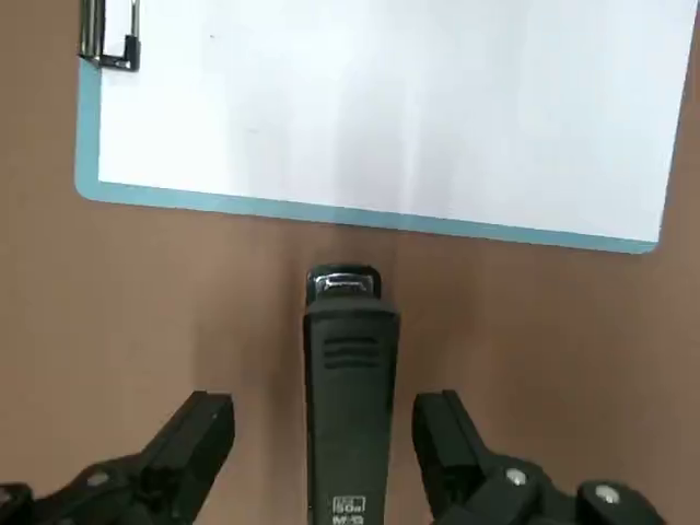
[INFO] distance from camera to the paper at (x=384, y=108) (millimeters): 216
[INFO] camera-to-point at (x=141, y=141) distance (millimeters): 209
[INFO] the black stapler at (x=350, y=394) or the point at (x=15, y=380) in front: black stapler at (x=350, y=394)
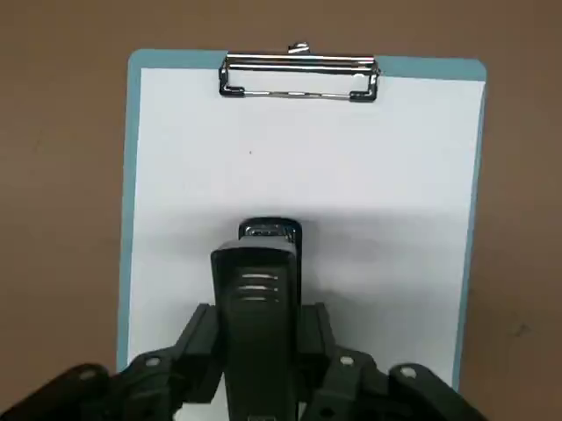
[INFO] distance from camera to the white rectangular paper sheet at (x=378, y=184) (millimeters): 207
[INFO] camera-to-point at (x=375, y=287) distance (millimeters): 211
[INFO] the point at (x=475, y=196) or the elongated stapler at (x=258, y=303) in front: elongated stapler at (x=258, y=303)
